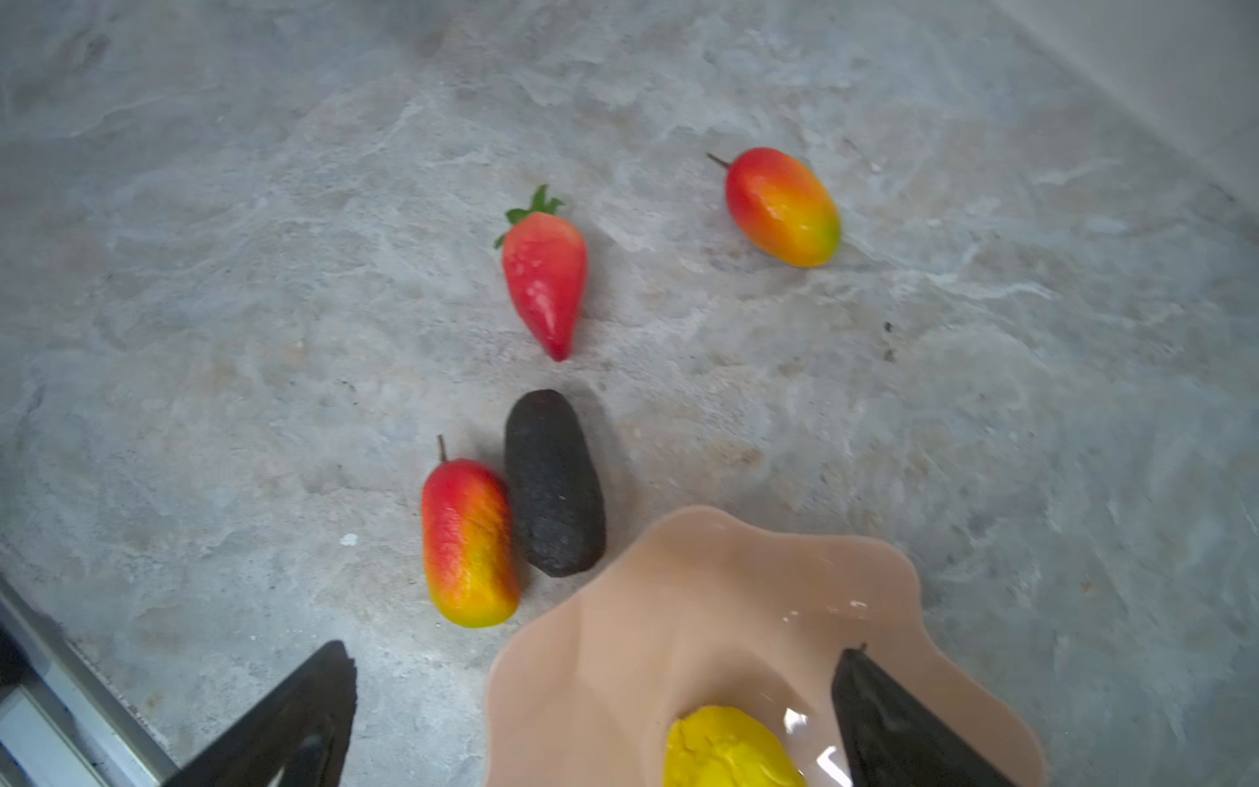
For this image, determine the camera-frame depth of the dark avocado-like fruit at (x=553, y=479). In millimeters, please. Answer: roughly 220 mm
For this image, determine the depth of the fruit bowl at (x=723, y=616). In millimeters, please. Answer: roughly 241 mm
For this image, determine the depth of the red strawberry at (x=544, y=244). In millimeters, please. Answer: roughly 230 mm
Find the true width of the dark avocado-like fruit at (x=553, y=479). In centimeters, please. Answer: roughly 4.5 cm
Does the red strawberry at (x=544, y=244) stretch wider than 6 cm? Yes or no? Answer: no
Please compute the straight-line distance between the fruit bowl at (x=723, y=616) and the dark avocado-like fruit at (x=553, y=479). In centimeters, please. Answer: roughly 11.8 cm
